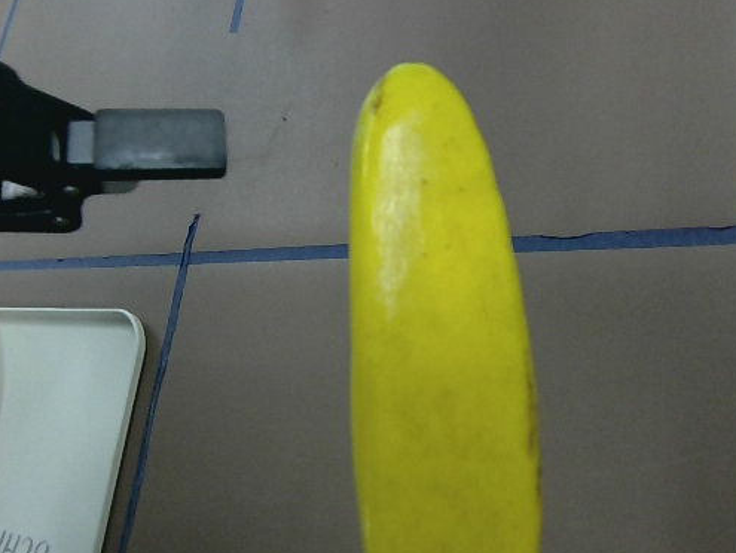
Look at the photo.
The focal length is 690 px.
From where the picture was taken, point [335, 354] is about 44.7 cm away.
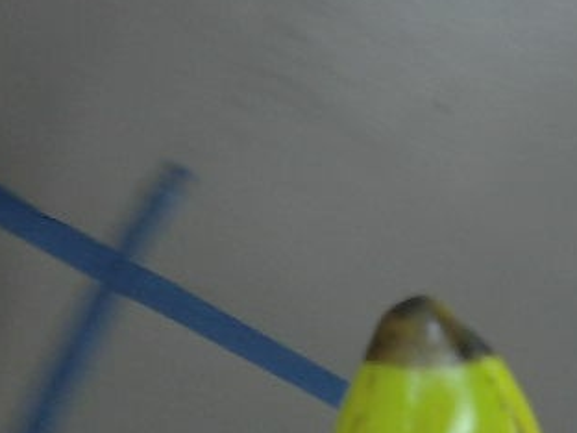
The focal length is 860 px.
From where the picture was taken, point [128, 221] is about 25.9 cm away.
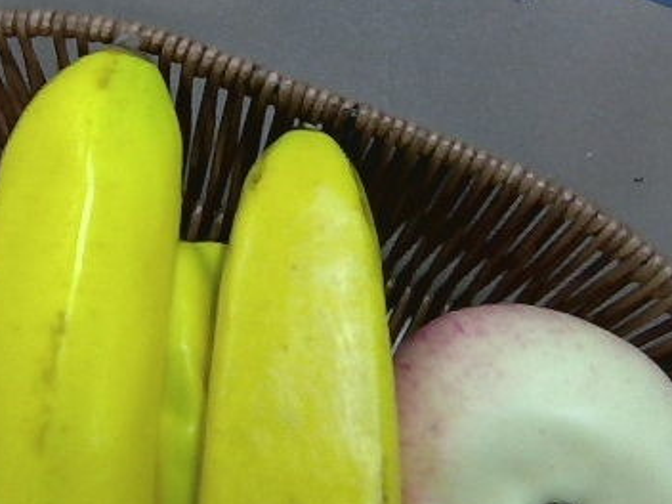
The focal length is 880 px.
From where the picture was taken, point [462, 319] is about 20.4 cm away.
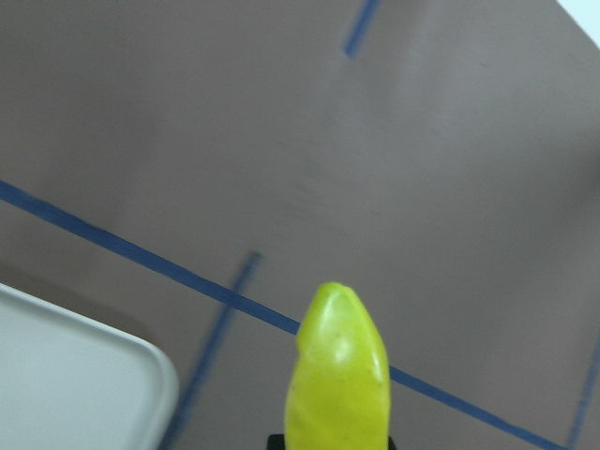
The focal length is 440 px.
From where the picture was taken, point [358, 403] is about 13.2 cm away.
